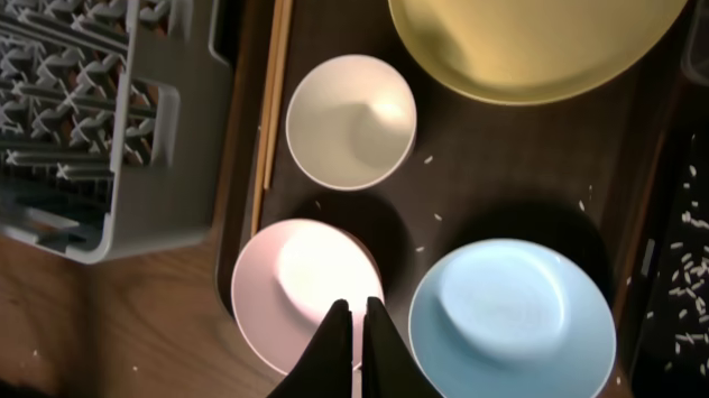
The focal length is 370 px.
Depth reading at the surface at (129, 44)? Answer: I'd say 9.0 inches.
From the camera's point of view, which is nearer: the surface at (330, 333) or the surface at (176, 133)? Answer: It's the surface at (330, 333).
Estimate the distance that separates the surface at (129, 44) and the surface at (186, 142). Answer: Looks like 3.2 inches.
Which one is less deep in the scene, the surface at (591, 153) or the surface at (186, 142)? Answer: That would be the surface at (591, 153).
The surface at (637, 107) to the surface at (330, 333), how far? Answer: It comes to 10.5 inches.
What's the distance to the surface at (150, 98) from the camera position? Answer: 13.1 inches or so.
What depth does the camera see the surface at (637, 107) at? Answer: Its depth is about 9.4 inches.
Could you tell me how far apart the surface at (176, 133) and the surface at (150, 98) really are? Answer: About 3.5 inches.
